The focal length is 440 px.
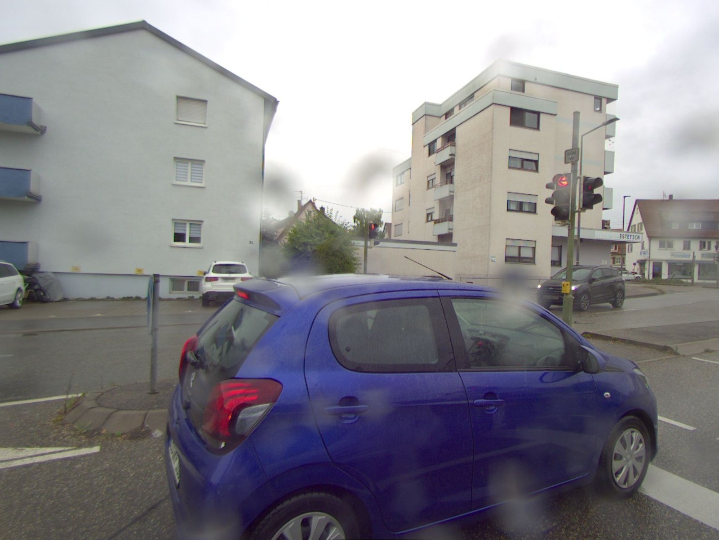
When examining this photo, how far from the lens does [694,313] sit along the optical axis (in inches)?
519

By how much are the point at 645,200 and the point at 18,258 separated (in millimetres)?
80114

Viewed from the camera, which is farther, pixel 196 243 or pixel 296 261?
pixel 196 243

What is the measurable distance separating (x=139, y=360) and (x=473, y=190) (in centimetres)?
2267

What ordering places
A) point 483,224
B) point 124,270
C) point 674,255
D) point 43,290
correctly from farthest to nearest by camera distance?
point 674,255, point 483,224, point 124,270, point 43,290

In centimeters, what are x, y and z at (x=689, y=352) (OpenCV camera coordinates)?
(597, 143, 772)

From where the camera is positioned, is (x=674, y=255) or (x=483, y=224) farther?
(x=674, y=255)

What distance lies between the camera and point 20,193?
17.4 m

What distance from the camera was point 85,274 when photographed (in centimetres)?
1911

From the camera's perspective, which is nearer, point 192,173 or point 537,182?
point 192,173

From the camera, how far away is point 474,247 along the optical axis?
30.3 metres

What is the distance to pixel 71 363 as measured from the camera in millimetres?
18736

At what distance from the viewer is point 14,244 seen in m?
17.3

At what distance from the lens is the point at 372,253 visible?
1967cm

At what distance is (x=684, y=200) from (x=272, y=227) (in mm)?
64748

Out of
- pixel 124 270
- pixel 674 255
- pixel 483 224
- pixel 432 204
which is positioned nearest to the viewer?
pixel 124 270

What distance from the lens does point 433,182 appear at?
1418 inches

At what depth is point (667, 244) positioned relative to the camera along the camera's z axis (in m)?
65.5

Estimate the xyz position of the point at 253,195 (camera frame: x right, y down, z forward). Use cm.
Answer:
(-493, -332, 2096)

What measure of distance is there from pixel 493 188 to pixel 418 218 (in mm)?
11108

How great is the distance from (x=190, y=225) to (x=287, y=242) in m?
5.31

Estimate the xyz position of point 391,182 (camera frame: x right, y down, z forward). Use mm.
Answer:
(3783, -9962, 52131)

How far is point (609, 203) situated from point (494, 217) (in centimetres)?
1185
